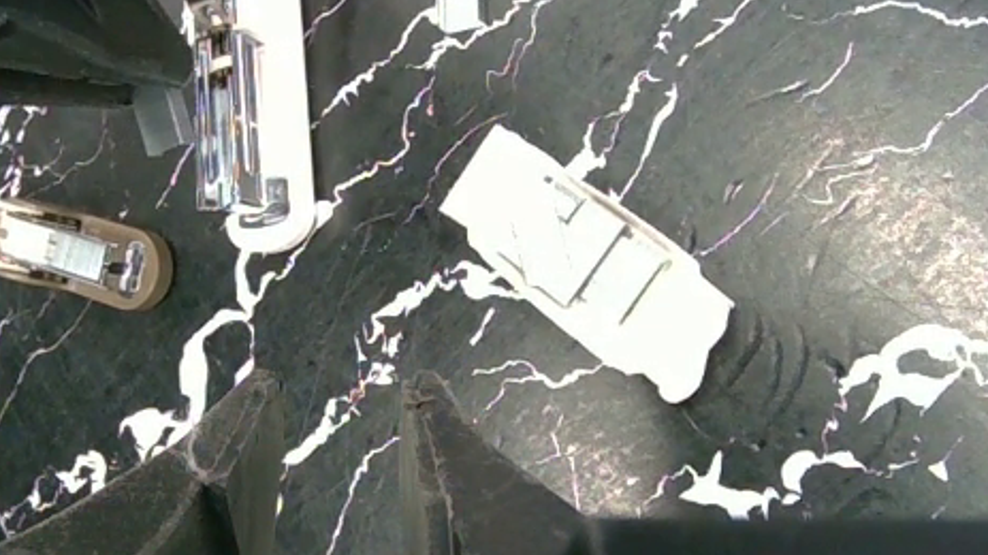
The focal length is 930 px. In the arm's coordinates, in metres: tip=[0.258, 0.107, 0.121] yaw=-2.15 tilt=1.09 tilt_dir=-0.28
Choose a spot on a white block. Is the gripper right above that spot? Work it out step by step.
White block: at (604, 274)
Where the gripper would land: (552, 397)
Error right in the image ≈ 0.018 m
Error up in the image ≈ 0.031 m
Image right, in the arm's axes = (cos(yaw), sin(yaw)) = (cos(-2.15), sin(-2.15)) = (-0.547, -0.837)
Image up, in the arm's axes = (-sin(yaw), cos(yaw)) = (0.837, -0.547)
Move = error right × image right + error up × image up = 0.018 × (-0.547, -0.837) + 0.031 × (0.837, -0.547) = (0.016, -0.032) m
New position = tip + move = (0.258, 0.107) + (0.016, -0.032) = (0.274, 0.075) m
Length of the move = √(0.016² + (-0.032)²) = 0.036 m
Lined up (within 0.02 m)? 0.036 ≥ 0.02, so no
